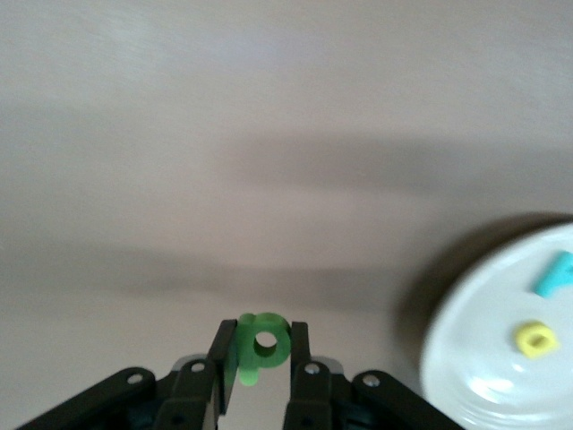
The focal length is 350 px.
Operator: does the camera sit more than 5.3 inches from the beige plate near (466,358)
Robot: Yes.
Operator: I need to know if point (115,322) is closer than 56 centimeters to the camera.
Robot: Yes.
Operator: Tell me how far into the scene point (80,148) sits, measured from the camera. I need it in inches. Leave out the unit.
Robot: 8.3
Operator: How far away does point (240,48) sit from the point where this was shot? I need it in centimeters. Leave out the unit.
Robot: 19.5
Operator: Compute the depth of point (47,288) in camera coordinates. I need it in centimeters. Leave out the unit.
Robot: 24.1
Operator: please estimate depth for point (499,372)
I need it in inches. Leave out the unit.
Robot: 10.3
